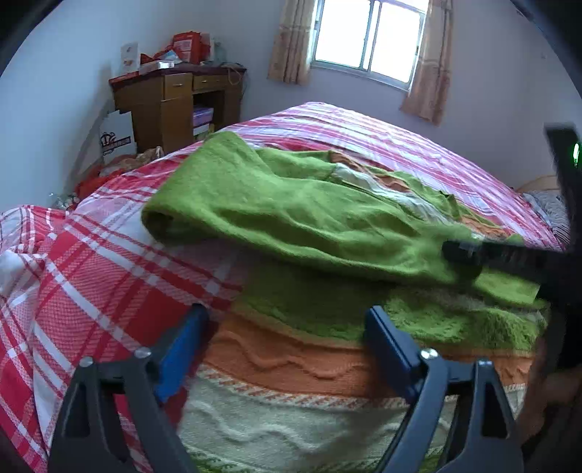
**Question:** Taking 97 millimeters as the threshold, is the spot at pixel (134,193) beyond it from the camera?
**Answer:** Yes.

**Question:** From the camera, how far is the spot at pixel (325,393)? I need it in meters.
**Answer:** The camera is 0.085 meters from the spot at pixel (325,393).

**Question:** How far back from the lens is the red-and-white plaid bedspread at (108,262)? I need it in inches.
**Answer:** It's about 4.8 inches away.

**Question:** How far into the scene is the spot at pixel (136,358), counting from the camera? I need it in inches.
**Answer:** That's 2.5 inches.

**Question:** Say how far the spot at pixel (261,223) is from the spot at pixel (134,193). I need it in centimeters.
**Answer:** I get 15.6 centimeters.

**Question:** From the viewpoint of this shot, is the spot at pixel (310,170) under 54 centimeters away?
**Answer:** Yes.

